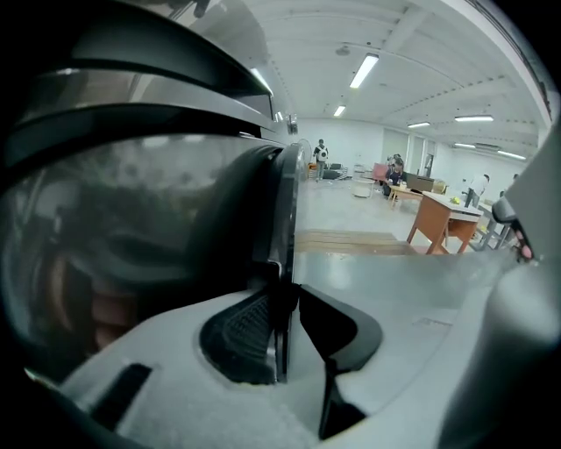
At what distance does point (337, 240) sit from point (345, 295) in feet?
2.34

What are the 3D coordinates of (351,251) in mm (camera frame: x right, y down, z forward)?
(605, 259, 1096)

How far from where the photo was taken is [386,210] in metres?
2.40

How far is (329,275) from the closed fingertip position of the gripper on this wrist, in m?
0.82

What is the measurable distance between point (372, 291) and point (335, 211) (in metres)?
1.88

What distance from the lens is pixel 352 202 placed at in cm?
286.6

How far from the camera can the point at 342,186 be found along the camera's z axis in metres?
4.34

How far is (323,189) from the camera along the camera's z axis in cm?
393.8

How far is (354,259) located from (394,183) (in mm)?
3212

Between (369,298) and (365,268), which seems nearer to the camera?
(369,298)

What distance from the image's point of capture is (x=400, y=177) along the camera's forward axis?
2718 mm

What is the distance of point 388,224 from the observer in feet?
6.08

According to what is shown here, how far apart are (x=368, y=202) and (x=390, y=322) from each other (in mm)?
3002

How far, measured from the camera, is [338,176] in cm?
542.3

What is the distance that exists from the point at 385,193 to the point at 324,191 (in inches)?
65.91

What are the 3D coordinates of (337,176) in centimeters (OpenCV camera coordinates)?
(235.9, -201.5, 542.3)

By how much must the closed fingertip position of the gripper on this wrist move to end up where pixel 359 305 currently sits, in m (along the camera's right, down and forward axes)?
(0.407, 0.405, 0.489)

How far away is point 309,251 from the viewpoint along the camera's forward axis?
3.634 feet

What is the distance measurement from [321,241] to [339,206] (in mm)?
1626

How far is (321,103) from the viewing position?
3.50 meters

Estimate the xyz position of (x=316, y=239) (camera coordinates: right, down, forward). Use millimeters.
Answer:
(332, 183, 1355)

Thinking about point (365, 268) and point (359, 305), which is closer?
point (359, 305)

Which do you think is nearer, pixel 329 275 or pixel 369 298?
pixel 369 298
